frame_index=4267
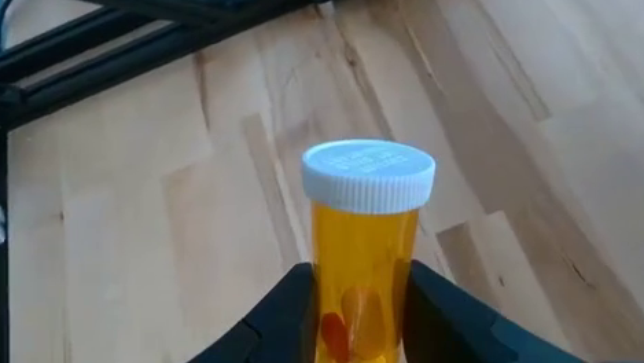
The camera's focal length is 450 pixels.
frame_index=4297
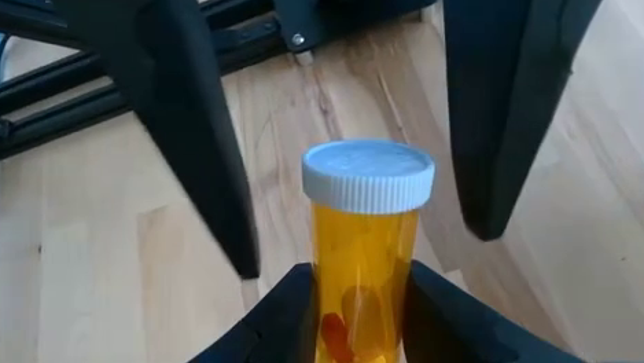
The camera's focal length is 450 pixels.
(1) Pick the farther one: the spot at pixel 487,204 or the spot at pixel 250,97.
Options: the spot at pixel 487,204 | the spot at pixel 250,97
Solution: the spot at pixel 250,97
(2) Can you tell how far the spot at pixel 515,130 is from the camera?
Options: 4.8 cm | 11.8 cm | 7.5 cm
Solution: 7.5 cm
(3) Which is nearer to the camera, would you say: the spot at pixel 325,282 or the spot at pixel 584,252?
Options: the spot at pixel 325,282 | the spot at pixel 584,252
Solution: the spot at pixel 325,282
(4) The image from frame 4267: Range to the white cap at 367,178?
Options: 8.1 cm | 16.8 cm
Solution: 8.1 cm
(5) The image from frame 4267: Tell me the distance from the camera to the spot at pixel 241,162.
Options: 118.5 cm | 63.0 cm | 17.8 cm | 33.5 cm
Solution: 33.5 cm
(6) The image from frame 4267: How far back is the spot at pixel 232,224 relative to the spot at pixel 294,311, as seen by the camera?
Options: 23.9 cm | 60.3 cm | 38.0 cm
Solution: 23.9 cm
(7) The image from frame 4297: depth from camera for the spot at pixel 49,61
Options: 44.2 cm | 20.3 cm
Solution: 44.2 cm
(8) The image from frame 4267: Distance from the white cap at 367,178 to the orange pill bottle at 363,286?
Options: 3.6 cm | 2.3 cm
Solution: 2.3 cm
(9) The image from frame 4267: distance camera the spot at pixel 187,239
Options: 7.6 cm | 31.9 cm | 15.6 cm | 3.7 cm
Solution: 31.9 cm
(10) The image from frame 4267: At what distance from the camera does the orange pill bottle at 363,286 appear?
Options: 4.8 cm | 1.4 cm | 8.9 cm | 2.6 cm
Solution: 8.9 cm
